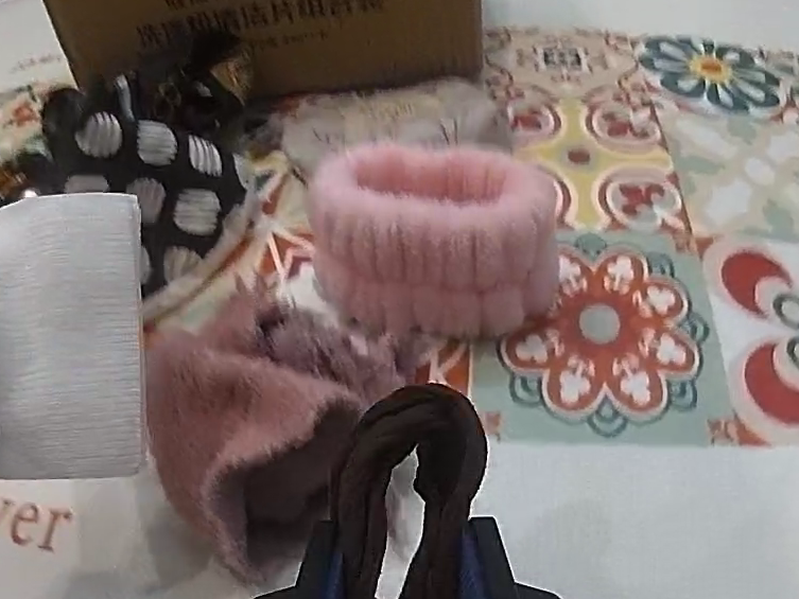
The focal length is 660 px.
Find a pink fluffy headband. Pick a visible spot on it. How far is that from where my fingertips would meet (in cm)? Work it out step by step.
Where the fingertips would meet: at (407, 548), depth ≈ 12.9 cm
Pink fluffy headband: at (441, 243), depth ≈ 19.8 cm
Forward = object depth − fingertip depth = 19.8 − 12.9 = 6.9 cm
Right of the fingertips ≈ 1.1 cm
Down from the fingertips ≈ -7.5 cm
Straight-line distance = √(forward² + right² + down²) = √(6.9² + 1.1² + (-7.5)²) = 10.3 cm
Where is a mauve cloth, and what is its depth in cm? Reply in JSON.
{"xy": [253, 405], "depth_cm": 17.2}
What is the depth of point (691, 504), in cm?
18.7
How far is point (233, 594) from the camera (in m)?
0.187
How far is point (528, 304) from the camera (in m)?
0.220
